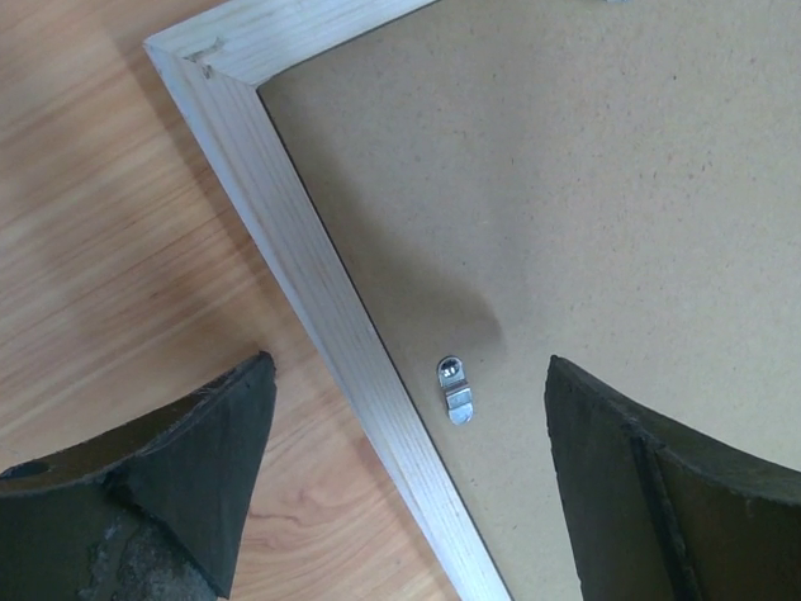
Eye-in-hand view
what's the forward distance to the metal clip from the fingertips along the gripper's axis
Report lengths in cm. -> Approximately 0.8 cm.
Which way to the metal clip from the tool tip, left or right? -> Pretty sure it's right.
